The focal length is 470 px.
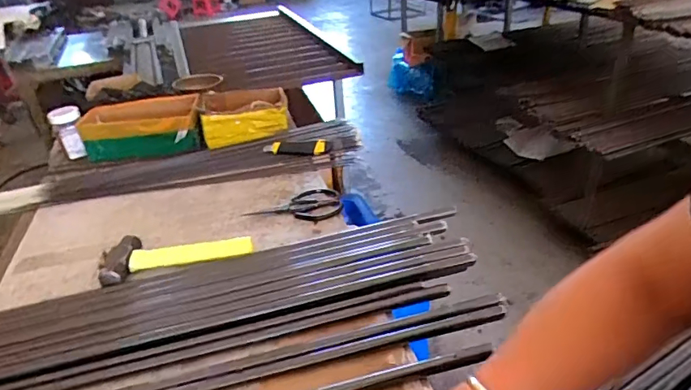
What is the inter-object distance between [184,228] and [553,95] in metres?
1.699

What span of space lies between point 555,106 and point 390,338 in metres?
1.617

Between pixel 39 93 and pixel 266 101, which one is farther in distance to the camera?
pixel 39 93

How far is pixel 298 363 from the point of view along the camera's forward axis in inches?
23.17

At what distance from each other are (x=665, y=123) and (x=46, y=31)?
286.6 centimetres

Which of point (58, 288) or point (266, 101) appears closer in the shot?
point (58, 288)

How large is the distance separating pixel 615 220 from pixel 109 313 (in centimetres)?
203.3

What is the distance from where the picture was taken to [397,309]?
660 mm

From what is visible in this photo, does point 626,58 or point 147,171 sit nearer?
point 147,171

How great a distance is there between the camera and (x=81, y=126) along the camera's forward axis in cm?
108.9

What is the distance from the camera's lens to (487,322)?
24.45 inches

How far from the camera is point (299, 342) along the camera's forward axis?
0.618 m

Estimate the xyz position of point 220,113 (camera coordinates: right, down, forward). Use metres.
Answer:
(-0.298, -0.194, 1.119)

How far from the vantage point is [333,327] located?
63.8cm

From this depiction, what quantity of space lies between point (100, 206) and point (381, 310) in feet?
2.071

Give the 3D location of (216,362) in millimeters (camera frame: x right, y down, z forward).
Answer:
(-163, 211, 594)

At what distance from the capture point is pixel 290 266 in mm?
723

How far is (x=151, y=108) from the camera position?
3.843ft

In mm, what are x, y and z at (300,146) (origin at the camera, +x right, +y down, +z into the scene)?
(-106, -113, 1105)

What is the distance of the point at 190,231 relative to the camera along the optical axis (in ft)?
2.870

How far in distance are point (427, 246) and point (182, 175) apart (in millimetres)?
583

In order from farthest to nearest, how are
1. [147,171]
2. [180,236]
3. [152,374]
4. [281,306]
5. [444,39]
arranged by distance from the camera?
[444,39] > [147,171] > [180,236] > [281,306] > [152,374]

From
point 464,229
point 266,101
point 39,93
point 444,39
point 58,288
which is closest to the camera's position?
point 58,288
